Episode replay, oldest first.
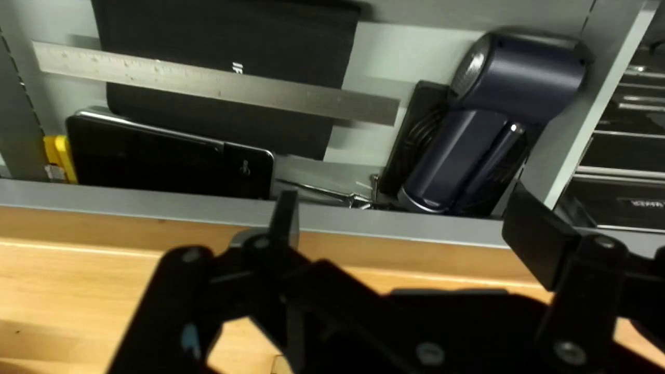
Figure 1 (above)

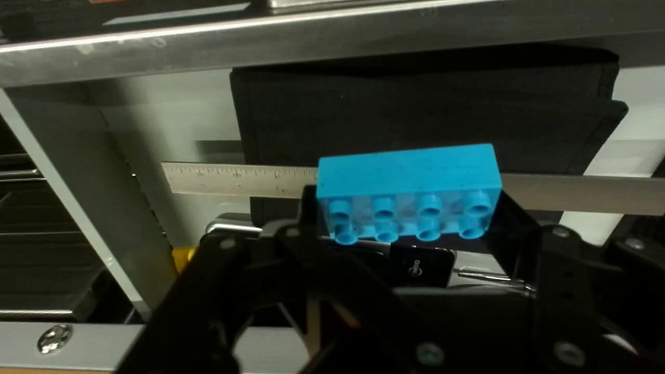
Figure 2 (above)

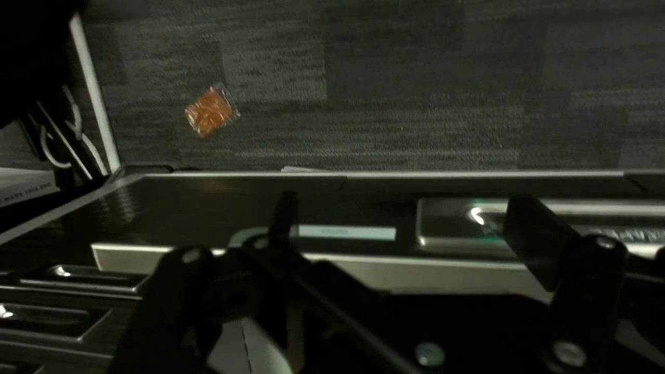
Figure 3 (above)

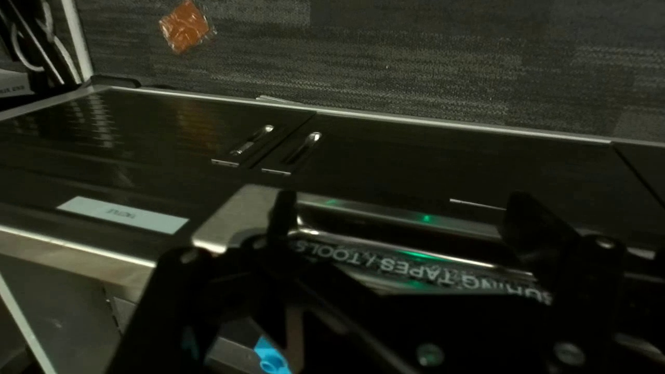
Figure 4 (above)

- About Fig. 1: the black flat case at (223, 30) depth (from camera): 300 millimetres
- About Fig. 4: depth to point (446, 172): 639 millimetres
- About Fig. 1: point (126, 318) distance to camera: 327 millimetres
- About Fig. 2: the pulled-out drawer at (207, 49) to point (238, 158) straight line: 113 millimetres
